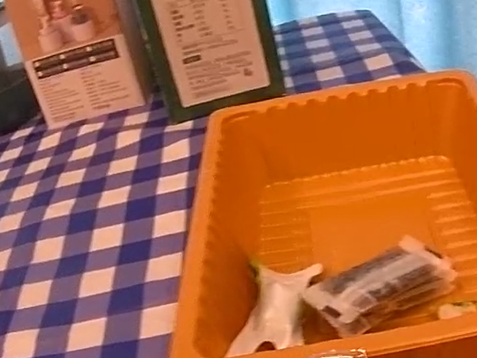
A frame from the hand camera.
(1) If the white wrapper and the dark packet at 381,289 exchange spots in this image, where does the white wrapper sit relative to the dark packet at 381,289, left or right?
Solution: Right
(2) If a person described the white wrapper as being to the left of the dark packet at 381,289 here, did they make an error?
Solution: No
